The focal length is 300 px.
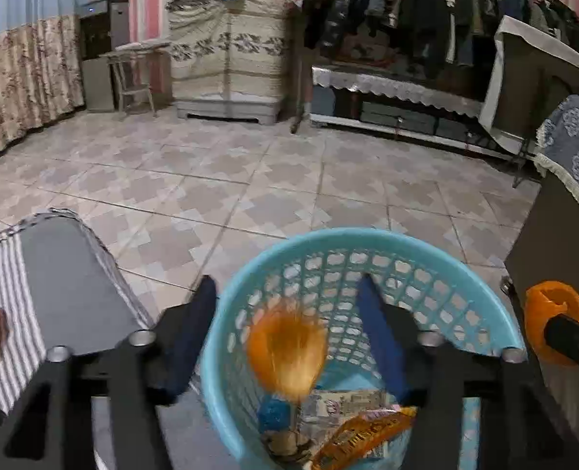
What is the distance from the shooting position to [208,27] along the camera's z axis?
147.2 centimetres

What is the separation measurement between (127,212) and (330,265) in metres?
1.06

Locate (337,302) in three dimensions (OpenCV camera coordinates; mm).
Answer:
(53, 76, 329)

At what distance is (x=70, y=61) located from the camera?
5.873ft

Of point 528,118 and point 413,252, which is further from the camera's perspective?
point 528,118

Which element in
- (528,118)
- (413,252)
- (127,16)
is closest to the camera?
(413,252)

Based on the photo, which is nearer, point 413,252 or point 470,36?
point 413,252

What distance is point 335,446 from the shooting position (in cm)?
28.3

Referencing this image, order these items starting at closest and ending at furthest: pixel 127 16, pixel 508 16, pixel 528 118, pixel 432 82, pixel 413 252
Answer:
1. pixel 413 252
2. pixel 508 16
3. pixel 528 118
4. pixel 432 82
5. pixel 127 16

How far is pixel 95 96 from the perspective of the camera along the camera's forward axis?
2.04 metres

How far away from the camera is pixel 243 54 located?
61.85 inches

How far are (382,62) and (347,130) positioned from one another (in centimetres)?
60.3

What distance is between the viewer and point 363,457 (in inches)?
11.27

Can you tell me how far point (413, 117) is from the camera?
68.16 inches

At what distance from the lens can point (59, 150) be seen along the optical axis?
4.947 ft

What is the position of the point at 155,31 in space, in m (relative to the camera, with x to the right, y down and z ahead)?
(-1.138, -1.690, 1.910)

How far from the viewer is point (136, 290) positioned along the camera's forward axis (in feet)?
2.66

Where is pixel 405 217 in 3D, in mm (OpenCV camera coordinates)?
(486, -69, 1187)

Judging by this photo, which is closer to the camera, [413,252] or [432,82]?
[413,252]

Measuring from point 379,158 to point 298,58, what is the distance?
0.89 m

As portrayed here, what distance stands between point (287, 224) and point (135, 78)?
6.596 feet

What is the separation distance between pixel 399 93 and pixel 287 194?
3.514 ft

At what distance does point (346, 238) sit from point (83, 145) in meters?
1.99
